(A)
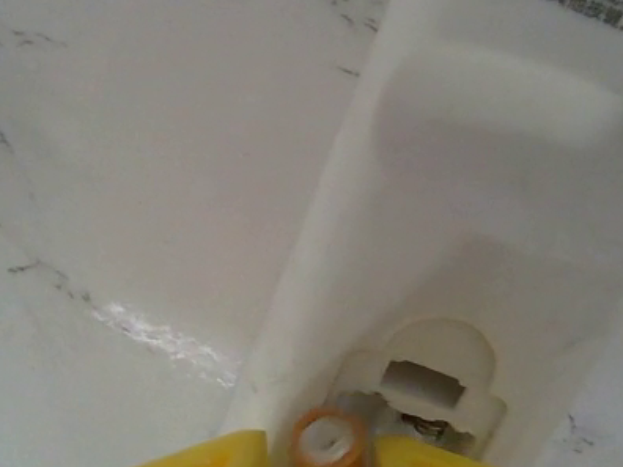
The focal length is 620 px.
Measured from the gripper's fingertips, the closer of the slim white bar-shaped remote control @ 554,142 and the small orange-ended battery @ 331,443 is the small orange-ended battery.
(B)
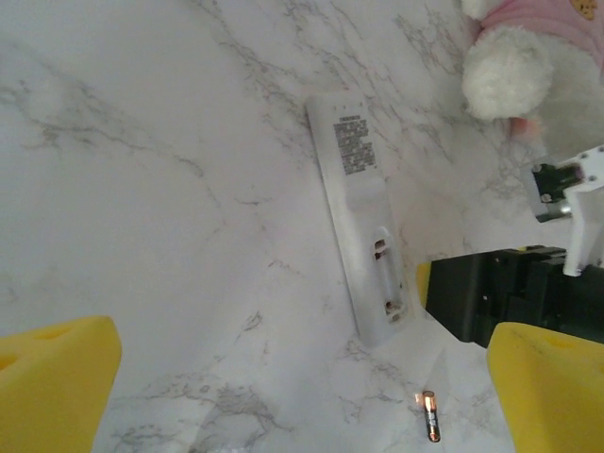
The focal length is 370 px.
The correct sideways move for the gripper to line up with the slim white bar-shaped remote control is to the right.
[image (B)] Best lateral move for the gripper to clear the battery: left.
